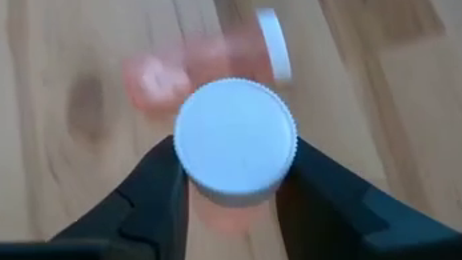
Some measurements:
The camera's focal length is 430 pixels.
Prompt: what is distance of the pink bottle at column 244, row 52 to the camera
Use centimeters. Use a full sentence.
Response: The depth of the pink bottle at column 244, row 52 is 18.4 centimeters.

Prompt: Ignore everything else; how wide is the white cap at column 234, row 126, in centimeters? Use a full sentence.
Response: The estimated width of the white cap at column 234, row 126 is 2.6 centimeters.

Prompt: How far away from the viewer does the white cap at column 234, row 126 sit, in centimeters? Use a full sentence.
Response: The white cap at column 234, row 126 sits 9.1 centimeters from the camera.

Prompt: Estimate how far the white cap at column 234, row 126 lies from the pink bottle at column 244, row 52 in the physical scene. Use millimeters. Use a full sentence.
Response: A straight line from the pink bottle at column 244, row 52 to the white cap at column 234, row 126 would be 97 millimeters long.

